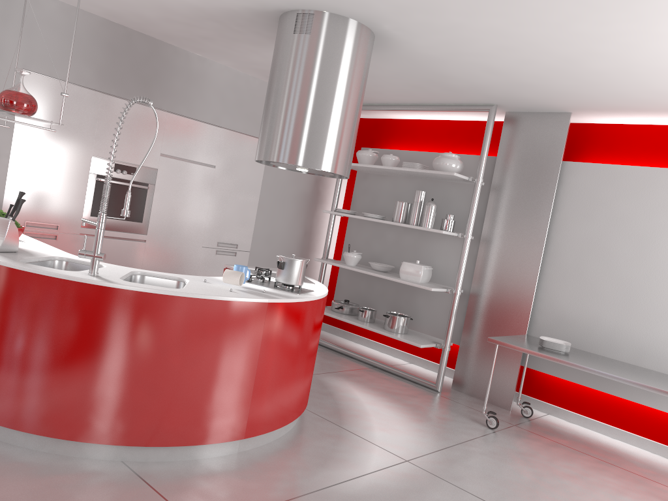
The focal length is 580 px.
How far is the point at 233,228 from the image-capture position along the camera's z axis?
5.86 metres

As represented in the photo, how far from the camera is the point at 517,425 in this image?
466 centimetres

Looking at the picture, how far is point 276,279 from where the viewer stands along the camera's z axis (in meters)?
3.60

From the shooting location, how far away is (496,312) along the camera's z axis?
203 inches

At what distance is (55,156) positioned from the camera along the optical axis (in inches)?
177

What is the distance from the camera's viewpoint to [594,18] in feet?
9.60

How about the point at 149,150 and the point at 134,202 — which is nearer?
the point at 149,150

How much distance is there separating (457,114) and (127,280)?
384 cm

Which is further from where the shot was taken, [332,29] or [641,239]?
[641,239]

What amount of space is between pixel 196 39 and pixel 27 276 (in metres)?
2.72

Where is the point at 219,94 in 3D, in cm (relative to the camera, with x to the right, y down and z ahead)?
(-108, -148, 547)

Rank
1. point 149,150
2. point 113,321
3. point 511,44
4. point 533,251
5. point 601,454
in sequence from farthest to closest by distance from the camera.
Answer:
point 533,251, point 601,454, point 511,44, point 149,150, point 113,321

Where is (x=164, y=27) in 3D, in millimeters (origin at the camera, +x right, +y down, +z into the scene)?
(-1331, -1751, 4547)

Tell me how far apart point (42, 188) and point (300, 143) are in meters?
2.24

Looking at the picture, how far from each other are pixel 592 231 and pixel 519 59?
5.63 feet

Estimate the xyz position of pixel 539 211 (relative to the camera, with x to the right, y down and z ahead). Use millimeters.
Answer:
(1771, -340, 4977)

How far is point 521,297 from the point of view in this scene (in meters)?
5.02

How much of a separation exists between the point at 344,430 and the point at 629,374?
199cm

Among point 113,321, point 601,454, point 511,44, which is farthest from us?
point 601,454

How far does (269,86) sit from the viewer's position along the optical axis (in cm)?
376

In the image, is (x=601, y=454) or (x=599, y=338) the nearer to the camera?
(x=601, y=454)

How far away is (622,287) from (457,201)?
1682 millimetres

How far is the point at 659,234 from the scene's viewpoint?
4409 mm
